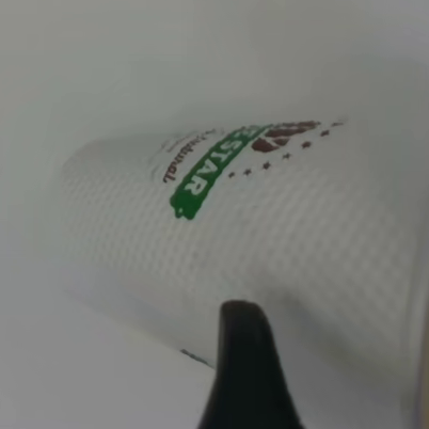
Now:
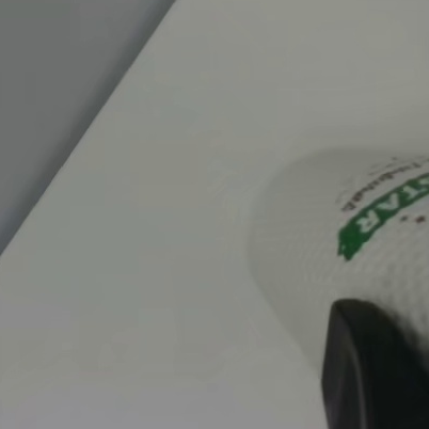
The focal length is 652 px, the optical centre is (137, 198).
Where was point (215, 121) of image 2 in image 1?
[26, 95]
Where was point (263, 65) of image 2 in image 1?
[70, 44]
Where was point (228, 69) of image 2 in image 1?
[37, 46]
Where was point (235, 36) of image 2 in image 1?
[42, 14]
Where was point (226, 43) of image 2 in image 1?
[34, 20]
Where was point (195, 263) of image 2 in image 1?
[12, 232]
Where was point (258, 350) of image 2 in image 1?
[73, 309]
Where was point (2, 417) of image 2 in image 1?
out of view
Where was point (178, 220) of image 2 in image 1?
out of view
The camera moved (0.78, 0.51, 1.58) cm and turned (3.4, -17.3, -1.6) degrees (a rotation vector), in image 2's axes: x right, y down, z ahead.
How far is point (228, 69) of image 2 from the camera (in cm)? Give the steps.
In image 1: (37, 46)
Lens distortion: small
Corrected for the turn = (37, 46) rotated by (-3.4, 17.3, 1.6) degrees = (239, 87)
Shift in y = 87 − 69 = 18 px
Pixels from centre = 87 − 198 = -111 px
Depth = (focal length × move down − pixels from centre × move ahead) / shift = (652 × 0.51 − (-111) × 1.58) / 18 = (332.52 − (-175.38)) / 18 = 507.9 / 18 = 28.2 cm
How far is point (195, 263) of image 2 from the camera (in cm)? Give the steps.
In image 1: (12, 232)
Lens distortion: small
Corrected for the turn = (12, 232) rotated by (-3.4, 17.3, 1.6) degrees = (209, 270)
Shift in x = 209 − 195 = 14 px
Pixels from centre = 209 − 137 = 72 px
Depth = (focal length × move right − pixels from centre × move ahead) / shift = (652 × 0.78 − 72 × 1.58) / 14 = (508.56 − 113.76) / 14 = 394.8 / 14 = 28.2 cm
